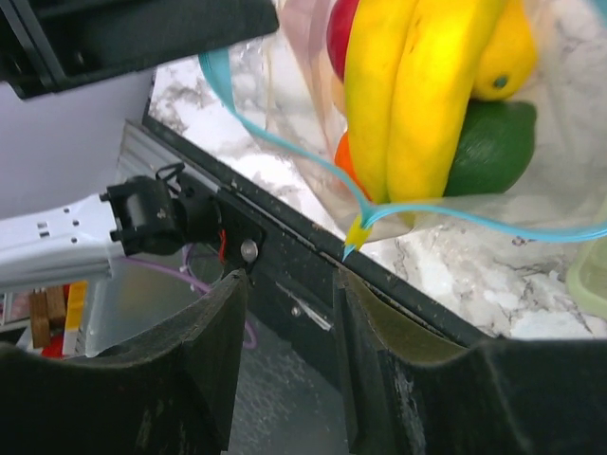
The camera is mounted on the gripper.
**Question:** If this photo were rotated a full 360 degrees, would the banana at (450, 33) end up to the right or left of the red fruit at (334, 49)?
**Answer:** Right

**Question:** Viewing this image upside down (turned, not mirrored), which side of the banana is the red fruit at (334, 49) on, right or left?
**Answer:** Right

